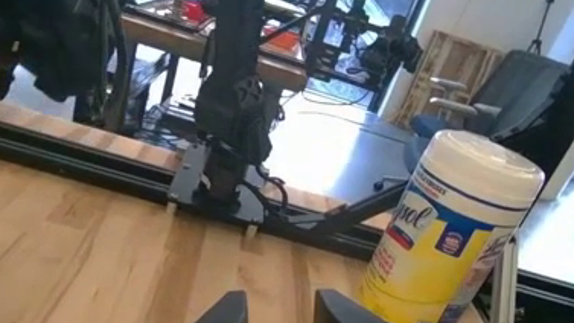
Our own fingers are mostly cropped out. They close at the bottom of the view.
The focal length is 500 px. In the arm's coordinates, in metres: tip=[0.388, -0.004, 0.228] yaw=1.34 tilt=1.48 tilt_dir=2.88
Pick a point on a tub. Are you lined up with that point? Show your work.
Tub: at (446, 233)
Spot straight below the gripper: below the image
Error right in the image ≈ 0.210 m
Error up in the image ≈ 0.310 m
Image right, in the arm's axes = (cos(yaw), sin(yaw)) = (cos(1.34), sin(1.34)) = (0.229, 0.973)
Image up, in the arm's axes = (-sin(yaw), cos(yaw)) = (-0.973, 0.229)
Move = error right * image right + error up * image up = 0.210 * (0.229, 0.973) + 0.310 * (-0.973, 0.229) = (-0.254, 0.275) m
Goal = tip + move = (0.388, -0.004) + (-0.254, 0.275) = (0.134, 0.271) m
Length of the move = sqrt((-0.254)^2 + 0.275^2) = 0.374 m
Lined up (within 0.02 m)? 0.374 >= 0.02, so no
